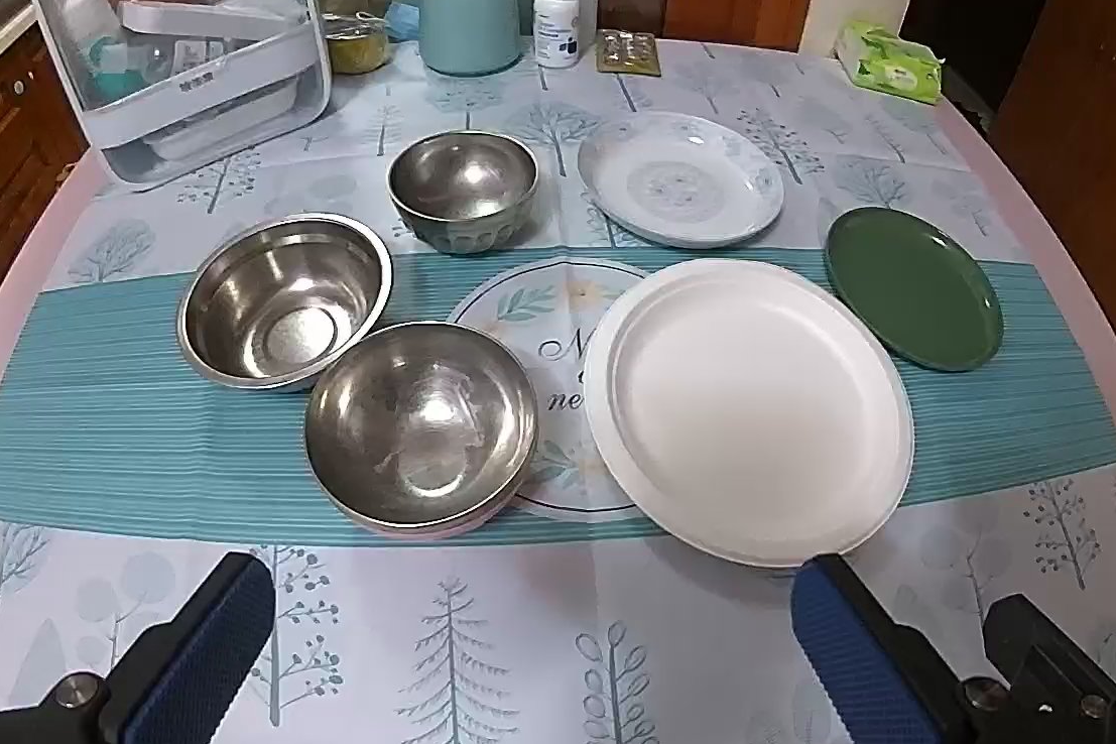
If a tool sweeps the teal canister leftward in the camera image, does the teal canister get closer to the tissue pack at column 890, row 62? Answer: no
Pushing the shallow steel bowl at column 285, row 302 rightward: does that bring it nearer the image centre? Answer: yes
